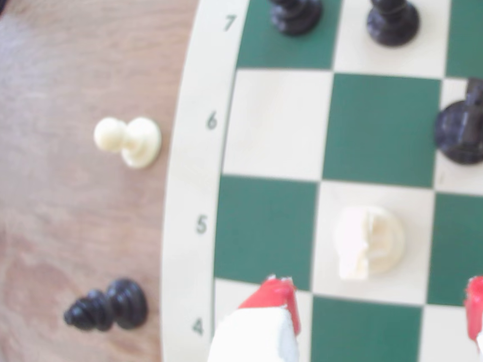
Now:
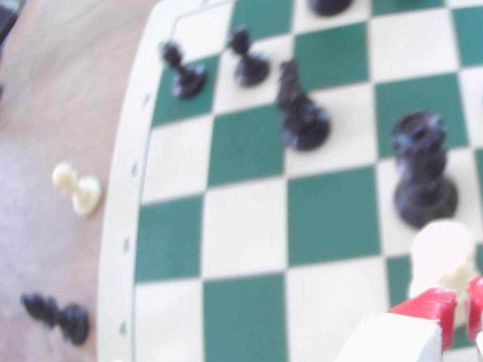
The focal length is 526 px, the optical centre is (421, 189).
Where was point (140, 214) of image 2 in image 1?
[221, 185]
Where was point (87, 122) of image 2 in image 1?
[141, 29]
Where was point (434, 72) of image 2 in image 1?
out of view
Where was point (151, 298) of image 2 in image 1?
[235, 301]
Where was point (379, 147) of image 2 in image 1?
out of view
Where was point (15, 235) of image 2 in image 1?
[37, 166]
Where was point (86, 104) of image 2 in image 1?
[140, 3]
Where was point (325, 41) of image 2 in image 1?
out of view
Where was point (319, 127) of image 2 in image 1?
out of view
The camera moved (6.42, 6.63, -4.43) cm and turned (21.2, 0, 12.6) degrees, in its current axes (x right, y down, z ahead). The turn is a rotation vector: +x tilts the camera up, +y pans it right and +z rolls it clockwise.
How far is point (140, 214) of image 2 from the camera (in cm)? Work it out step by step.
In image 1: (221, 185)
Lens distortion: too large to triangulate
Depth: about 20.4 cm
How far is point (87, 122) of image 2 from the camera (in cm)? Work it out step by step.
In image 1: (141, 29)
Lens distortion: too large to triangulate
Depth: about 23.2 cm
